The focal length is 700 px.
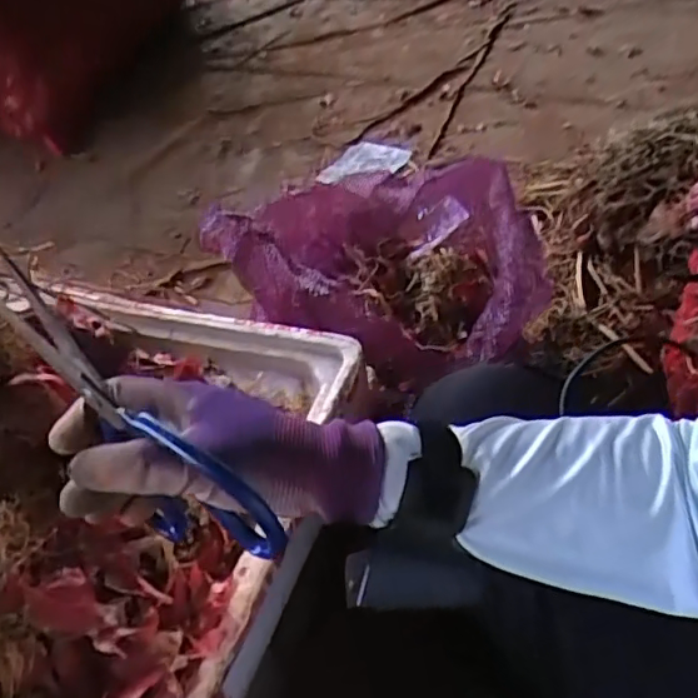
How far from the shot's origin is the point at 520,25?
6.617 feet

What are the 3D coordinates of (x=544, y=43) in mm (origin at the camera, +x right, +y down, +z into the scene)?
(532, -832, 1905)

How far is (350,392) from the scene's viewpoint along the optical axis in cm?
54.2

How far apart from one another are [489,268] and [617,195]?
24.8 centimetres

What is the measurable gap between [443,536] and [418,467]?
4.0 centimetres

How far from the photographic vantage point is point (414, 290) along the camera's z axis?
81.1 cm

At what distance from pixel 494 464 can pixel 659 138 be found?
720mm

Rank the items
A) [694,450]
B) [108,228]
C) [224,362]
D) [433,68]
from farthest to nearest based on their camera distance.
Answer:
[433,68]
[108,228]
[224,362]
[694,450]

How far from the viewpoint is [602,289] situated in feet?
3.06

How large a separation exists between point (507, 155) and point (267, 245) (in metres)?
0.99

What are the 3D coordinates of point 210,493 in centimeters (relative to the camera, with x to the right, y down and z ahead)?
(-6.5, 6.8, 33.1)

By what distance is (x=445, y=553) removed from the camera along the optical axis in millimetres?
372

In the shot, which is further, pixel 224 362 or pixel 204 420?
pixel 224 362

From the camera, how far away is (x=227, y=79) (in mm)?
1887

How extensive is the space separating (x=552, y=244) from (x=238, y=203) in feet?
2.31

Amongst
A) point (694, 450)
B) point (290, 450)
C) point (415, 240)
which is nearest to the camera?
point (290, 450)

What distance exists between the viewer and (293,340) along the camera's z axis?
1.909 ft

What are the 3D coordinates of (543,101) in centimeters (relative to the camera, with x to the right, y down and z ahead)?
(46.0, -58.5, 165.8)

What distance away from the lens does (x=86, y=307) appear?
2.019ft

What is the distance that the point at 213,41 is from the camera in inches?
83.33

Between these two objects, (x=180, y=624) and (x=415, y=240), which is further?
(x=415, y=240)

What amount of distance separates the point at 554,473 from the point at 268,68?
6.066 feet
